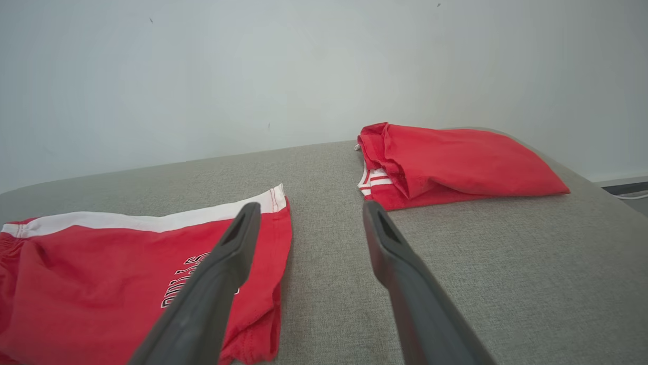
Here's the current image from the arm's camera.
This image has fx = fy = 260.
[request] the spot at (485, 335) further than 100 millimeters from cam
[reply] Yes
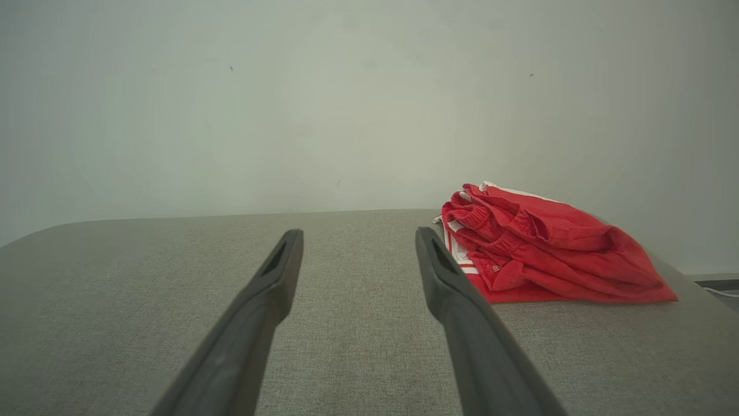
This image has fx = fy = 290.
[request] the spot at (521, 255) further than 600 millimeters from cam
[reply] No
